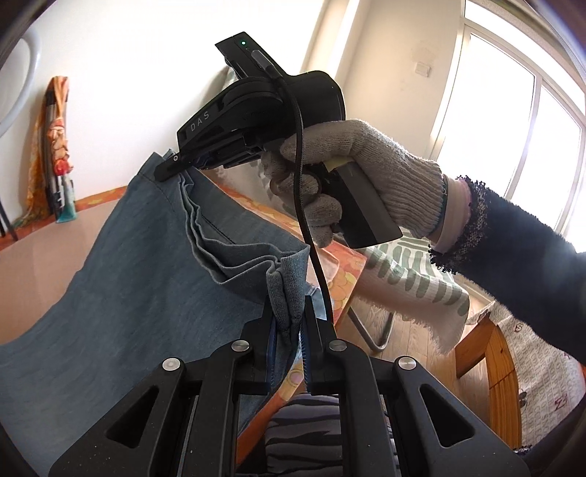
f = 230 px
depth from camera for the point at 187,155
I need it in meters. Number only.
0.166
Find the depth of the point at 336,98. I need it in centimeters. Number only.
12.2
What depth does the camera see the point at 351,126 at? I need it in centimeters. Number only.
13.4
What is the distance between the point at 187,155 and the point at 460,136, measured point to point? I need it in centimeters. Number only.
156.7
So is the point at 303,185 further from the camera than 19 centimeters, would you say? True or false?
false
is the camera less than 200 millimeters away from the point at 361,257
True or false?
false
